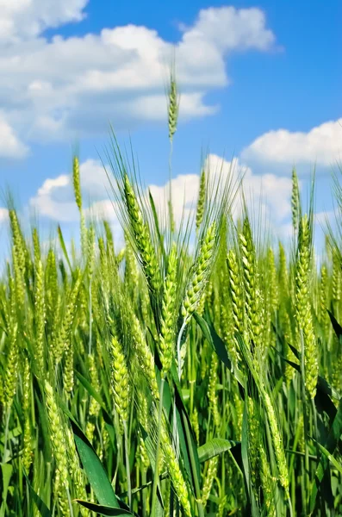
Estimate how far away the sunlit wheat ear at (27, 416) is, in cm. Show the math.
Edge pixels: (27, 359), (27, 474)
True span ~ 11.2 cm
Apparent span = 474 - 359 = 115 px
Focal length ~ 1250 px
Depth = focal length * true span / apparent span = 1250 * 11.2 / 115 = 121.7 cm
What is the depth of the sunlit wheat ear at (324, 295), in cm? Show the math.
Edge pixels: (323, 264), (324, 334)
True span ~ 9.6 cm
Apparent span = sqrt((324 - 323)**2 + (334 - 264)**2) = 70 px
Depth = focal length * true span / apparent span = 1250 * 9.6 / 70 = 171.4 cm
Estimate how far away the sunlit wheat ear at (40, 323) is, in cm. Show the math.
Edge pixels: (39, 258), (39, 371)
True span ~ 12.0 cm
Apparent span = 371 - 258 = 113 px
Depth = focal length * true span / apparent span = 1250 * 12.0 / 113 = 132.7 cm
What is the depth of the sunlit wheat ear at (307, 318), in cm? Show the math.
Edge pixels: (301, 217), (312, 399)
True span ~ 17.0 cm
Apparent span = sqrt((312 - 301)**2 + (399 - 217)**2) = 182 px
Depth = focal length * true span / apparent span = 1250 * 17.0 / 182 = 116.8 cm
